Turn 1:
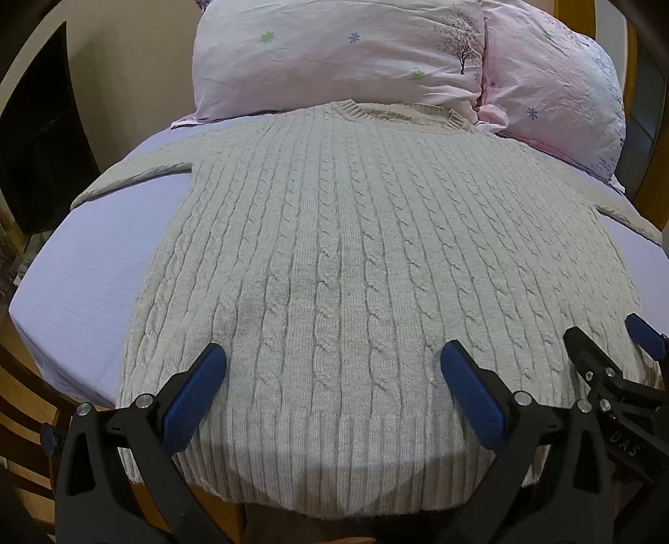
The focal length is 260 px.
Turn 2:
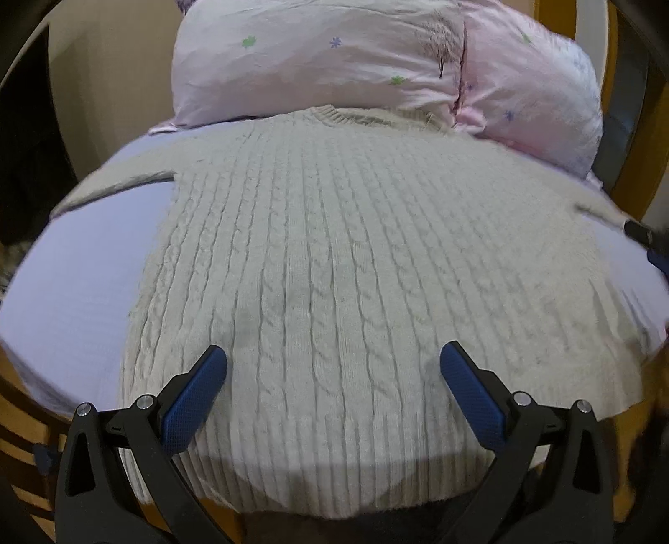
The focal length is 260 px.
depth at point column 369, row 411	4.0 in
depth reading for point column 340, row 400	4.2 in
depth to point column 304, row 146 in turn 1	10.3 in
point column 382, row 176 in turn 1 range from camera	8.5 in
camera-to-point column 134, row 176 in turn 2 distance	9.1 in
